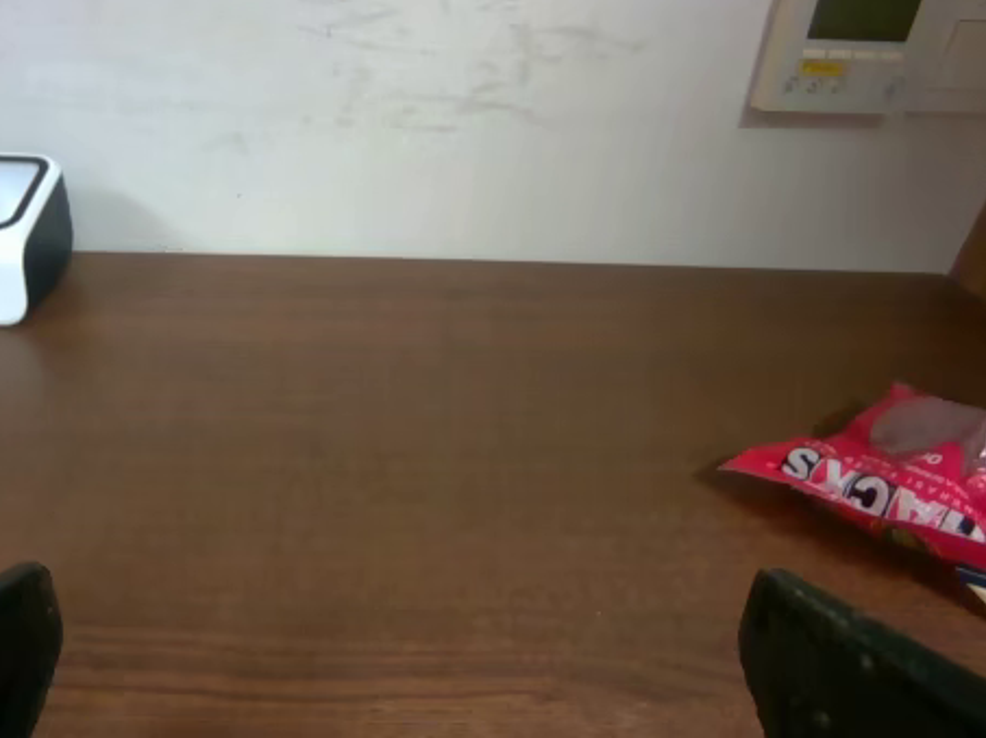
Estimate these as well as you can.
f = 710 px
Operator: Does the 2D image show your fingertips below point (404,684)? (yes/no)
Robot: No
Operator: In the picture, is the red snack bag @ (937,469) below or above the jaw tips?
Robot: Above
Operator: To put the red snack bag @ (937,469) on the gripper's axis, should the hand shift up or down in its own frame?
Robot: Down
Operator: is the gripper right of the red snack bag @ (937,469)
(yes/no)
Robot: No
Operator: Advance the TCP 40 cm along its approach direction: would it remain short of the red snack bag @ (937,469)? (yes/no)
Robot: No
